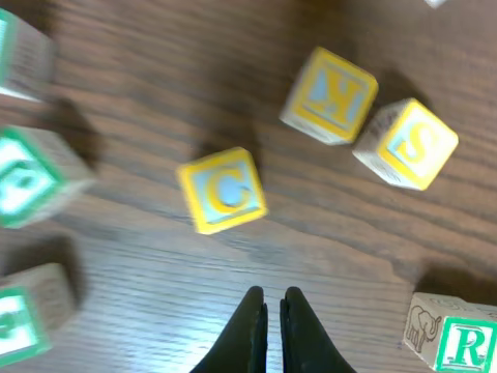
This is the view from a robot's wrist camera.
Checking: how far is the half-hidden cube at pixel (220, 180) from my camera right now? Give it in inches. 5.5 inches.
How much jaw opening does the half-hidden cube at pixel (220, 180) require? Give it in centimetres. 3.1 centimetres.
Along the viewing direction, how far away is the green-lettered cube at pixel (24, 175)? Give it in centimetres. 13.0 centimetres.
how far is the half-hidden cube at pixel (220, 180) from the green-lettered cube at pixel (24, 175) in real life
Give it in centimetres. 7.6 centimetres.
